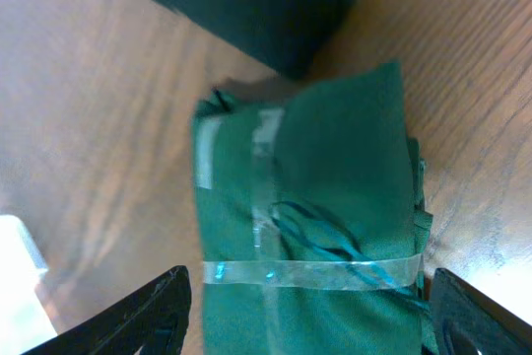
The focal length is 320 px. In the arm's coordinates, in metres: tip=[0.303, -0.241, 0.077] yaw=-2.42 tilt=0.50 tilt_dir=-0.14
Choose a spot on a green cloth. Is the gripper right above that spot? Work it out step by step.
Green cloth: pixel (349, 163)
Where the gripper would land: (348, 249)
Error right in the image ≈ 0.001 m
Error up in the image ≈ 0.038 m
Image right, in the arm's axes = (cos(yaw), sin(yaw)) = (cos(-2.42), sin(-2.42)) = (-0.751, -0.661)
Image up, in the arm's axes = (-sin(yaw), cos(yaw)) = (0.661, -0.751)
Move = error right · image right + error up · image up = 0.001 · (-0.751, -0.661) + 0.038 · (0.661, -0.751) = (0.024, -0.029) m
Goal = tip + move = (0.303, -0.241) + (0.024, -0.029) = (0.327, -0.270) m
Length of the move = √(0.024² + (-0.029)²) = 0.038 m
Lined up (within 0.02 m)? 0.038 ≥ 0.02, so no
